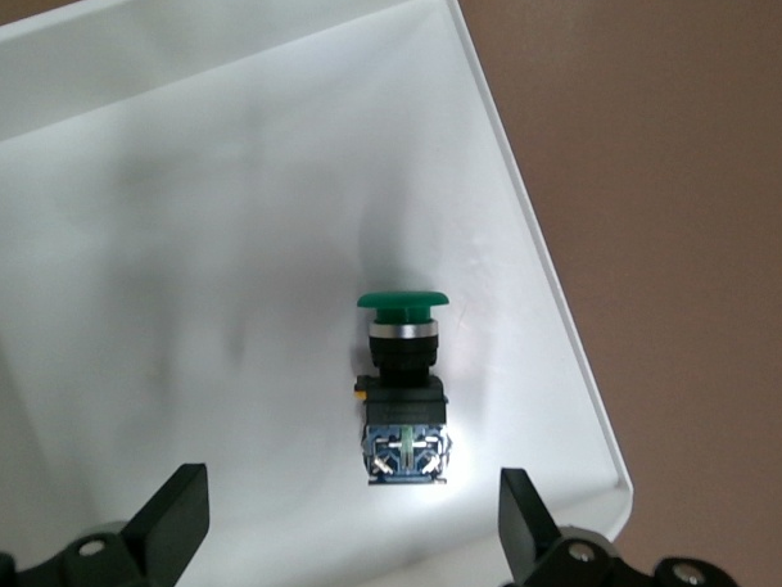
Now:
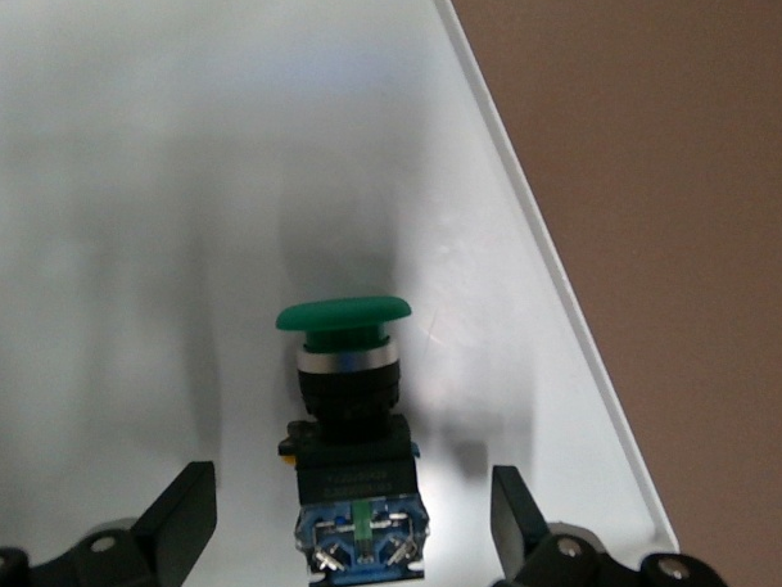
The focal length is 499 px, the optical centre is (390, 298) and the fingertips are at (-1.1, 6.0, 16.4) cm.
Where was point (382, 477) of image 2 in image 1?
[423, 411]
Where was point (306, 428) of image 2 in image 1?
[370, 379]
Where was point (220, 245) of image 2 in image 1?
[317, 248]
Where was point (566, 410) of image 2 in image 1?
[555, 384]
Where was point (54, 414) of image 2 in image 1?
[200, 359]
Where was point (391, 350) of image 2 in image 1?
[433, 327]
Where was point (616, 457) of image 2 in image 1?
[592, 422]
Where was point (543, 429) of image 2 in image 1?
[537, 397]
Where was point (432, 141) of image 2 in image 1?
[469, 185]
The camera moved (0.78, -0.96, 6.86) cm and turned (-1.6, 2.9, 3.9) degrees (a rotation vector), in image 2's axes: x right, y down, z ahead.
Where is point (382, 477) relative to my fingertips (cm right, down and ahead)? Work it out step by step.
In image 1: (423, 411)
Lens distortion: small
Corrected for the turn = (423, 411) rotated by (1.6, -2.9, -3.9) degrees = (405, 395)
Disparity in y = 395 - 477 = -82 px
Pixels from centre = 395 - 298 = 97 px
Depth = (focal length × move down - pixels from centre × move ahead) / disparity = (499 × (-0.96) - 97 × 6.86) / (-82) = (-479.04 - 665.42) / (-82) = -1144.46 / (-82) = 14.0 cm
Right of the camera = (x - centre x) × depth / focal length = (382 - 390) × 14.0 / 499 = -0.2 cm
Down from the camera = (y - centre y) × depth / focal length = (477 - 298) × 14.0 / 499 = 5.0 cm
Offset = (right, down, depth) - fingertips = (-0.2, 5.0, 14.0) - (-1.1, 6.0, 16.4) = (0.9, -1.0, -2.4) cm
Between the fingers? maybe
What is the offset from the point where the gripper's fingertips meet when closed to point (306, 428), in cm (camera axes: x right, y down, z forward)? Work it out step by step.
In image 1: (370, 379)
Lens distortion: small
Corrected for the turn = (370, 379) rotated by (1.6, -2.9, -3.9) degrees = (350, 367)
Disparity in y = 367 - 428 = -61 px
Pixels from centre = 367 - 298 = 69 px
Depth = (focal length × move down - pixels from centre × move ahead) / disparity = (499 × (-0.96) - 69 × 6.86) / (-61) = (-479.04 - 473.34) / (-61) = -952.38 / (-61) = 15.6 cm
Right of the camera = (x - centre x) × depth / focal length = (306 - 390) × 15.6 / 499 = -2.6 cm
Down from the camera = (y - centre y) × depth / focal length = (428 - 298) × 15.6 / 499 = 4.1 cm
Offset = (right, down, depth) - fingertips = (-2.6, 4.1, 15.6) - (-1.1, 6.0, 16.4) = (-1.5, -1.9, -0.8) cm
Between the fingers? no
